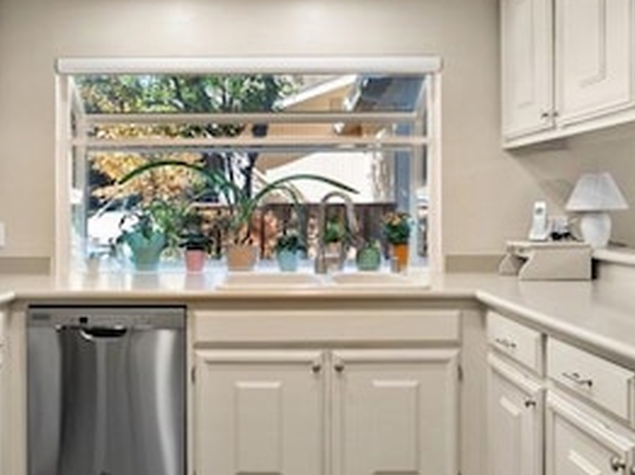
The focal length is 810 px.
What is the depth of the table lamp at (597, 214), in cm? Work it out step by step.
Endpoints: (575, 182), (609, 243)
Physical size ~ 26.1 cm
Size in pixels = sqrt((609 - 575)**2 + (243 - 182)**2) = 70 px
Depth = focal length * physical size / size in pixels = 810 * 26.1 / 70 = 302.0 cm
